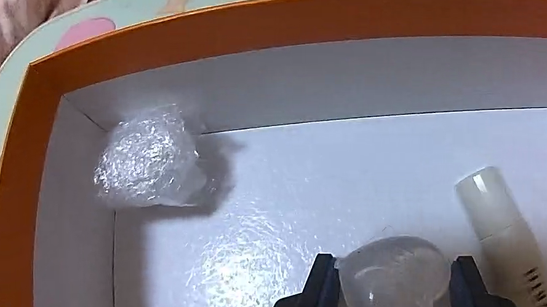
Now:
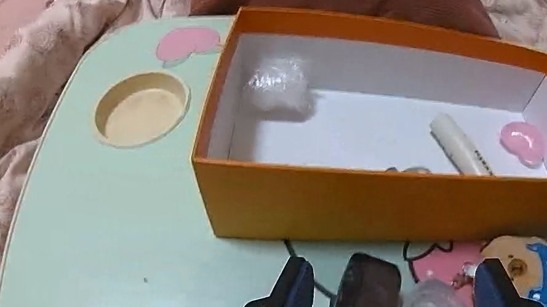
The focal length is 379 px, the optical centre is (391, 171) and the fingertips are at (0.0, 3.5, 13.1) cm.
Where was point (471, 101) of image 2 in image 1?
[535, 90]
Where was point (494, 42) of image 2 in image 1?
out of view
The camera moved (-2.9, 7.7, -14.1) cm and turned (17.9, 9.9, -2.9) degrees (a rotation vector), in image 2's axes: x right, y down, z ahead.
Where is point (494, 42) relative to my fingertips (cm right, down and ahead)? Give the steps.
Same point in image 1: out of view, so can't triangulate
Depth ≈ 25.5 cm
Right of the camera ≈ 7.5 cm
Down from the camera ≈ -9.3 cm
Offset = (right, down, depth) - fingertips = (7.5, -9.3, 25.5) - (0.0, 3.5, 13.1) = (7.5, -12.8, 12.4) cm
Between the fingers? no
